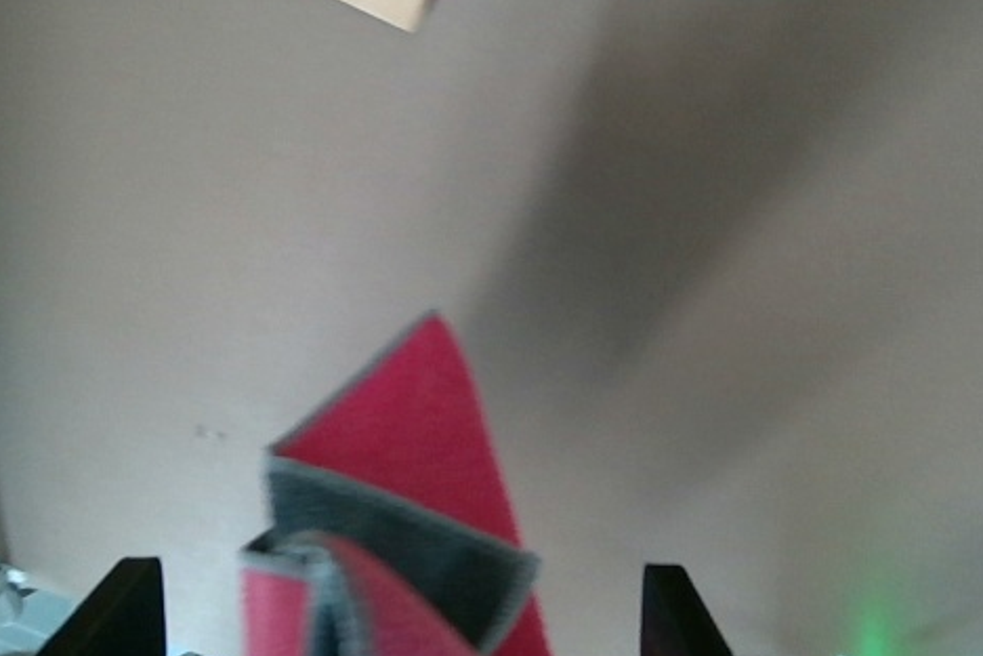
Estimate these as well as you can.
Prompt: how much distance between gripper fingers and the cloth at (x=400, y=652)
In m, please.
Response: 0.014

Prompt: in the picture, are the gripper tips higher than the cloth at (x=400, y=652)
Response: yes

